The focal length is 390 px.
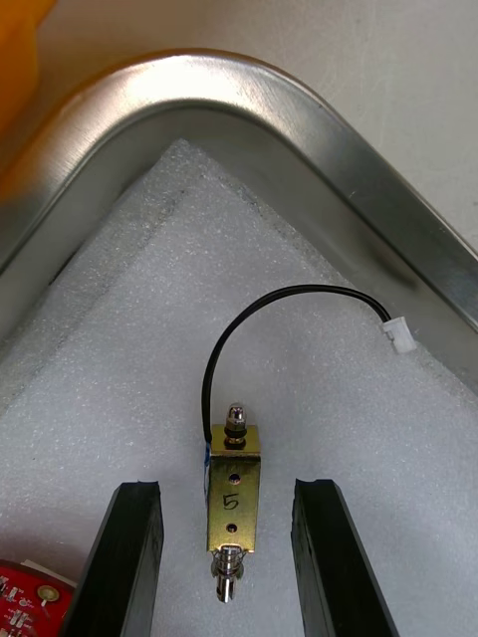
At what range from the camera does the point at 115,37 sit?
9.9 centimetres

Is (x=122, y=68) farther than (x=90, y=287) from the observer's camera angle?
No

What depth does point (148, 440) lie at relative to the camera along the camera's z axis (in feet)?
0.380

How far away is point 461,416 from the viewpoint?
11.9cm

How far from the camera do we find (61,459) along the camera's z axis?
11.6cm

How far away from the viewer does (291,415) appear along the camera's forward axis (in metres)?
0.117

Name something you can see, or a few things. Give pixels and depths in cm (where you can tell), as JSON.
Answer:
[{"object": "white plug", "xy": [401, 335]}, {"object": "metal tray", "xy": [299, 128], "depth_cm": 7.7}, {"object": "black lead", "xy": [256, 304], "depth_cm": 11.0}]

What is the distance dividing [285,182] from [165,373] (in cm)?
6.1

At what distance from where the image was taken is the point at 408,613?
13.1 centimetres

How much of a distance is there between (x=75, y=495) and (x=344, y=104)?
13.7 centimetres

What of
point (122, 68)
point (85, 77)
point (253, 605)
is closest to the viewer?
point (122, 68)

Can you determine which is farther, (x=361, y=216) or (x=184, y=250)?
(x=184, y=250)

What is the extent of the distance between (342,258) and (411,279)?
2.0cm

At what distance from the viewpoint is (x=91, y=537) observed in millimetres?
121

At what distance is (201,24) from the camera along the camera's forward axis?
3.92 inches

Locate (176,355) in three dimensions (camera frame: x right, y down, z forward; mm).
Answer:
(-15, 13, 112)

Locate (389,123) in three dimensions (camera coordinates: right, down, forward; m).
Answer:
(0.044, -0.050, 0.106)

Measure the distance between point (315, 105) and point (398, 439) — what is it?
98 mm
